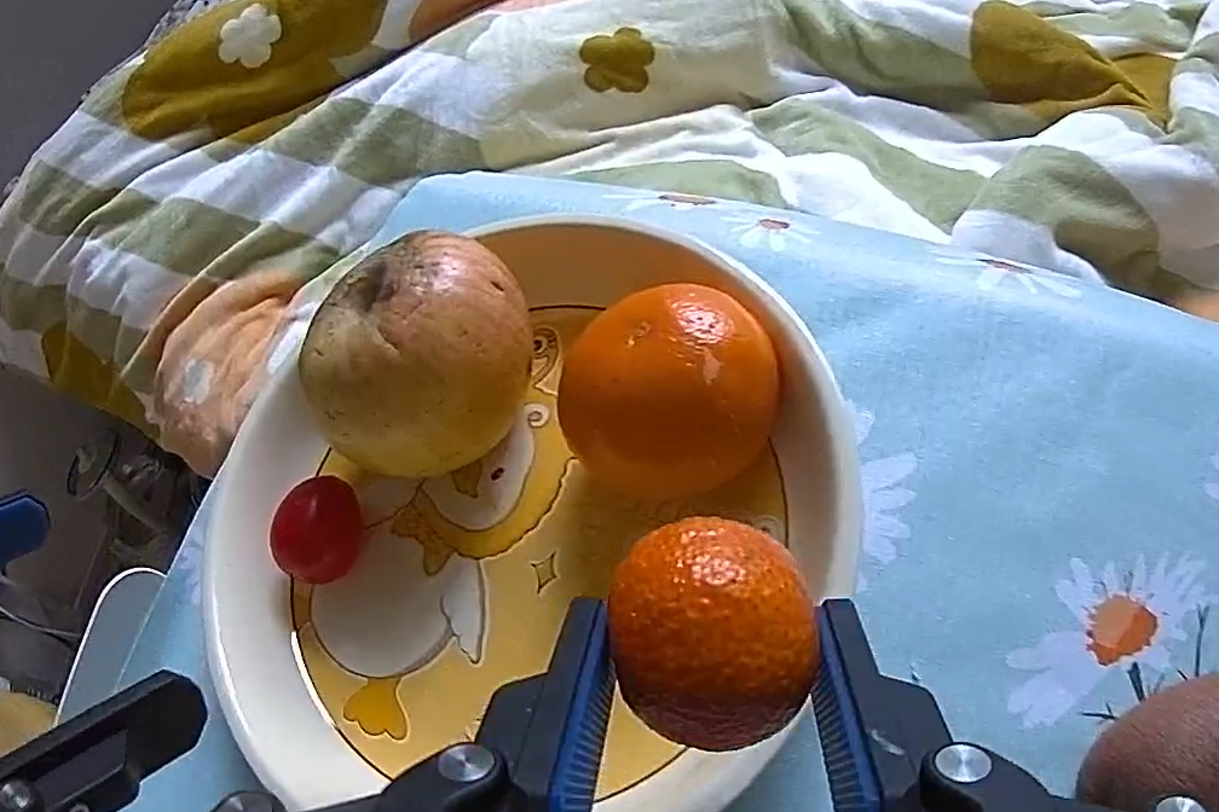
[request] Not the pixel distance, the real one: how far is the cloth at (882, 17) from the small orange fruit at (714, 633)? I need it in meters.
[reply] It comes to 0.596 meters.
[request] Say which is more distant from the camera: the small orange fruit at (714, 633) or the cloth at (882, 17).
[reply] The more distant is the cloth.
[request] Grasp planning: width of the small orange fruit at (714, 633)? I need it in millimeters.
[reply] Just about 29 millimeters.
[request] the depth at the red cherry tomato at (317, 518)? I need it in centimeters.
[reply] It's 20.2 centimeters away.
